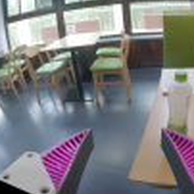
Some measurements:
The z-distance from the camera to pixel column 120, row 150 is 1.51 meters.
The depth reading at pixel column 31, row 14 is 3.05 meters.
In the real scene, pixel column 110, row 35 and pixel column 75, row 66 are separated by 1.31 meters, point to point.
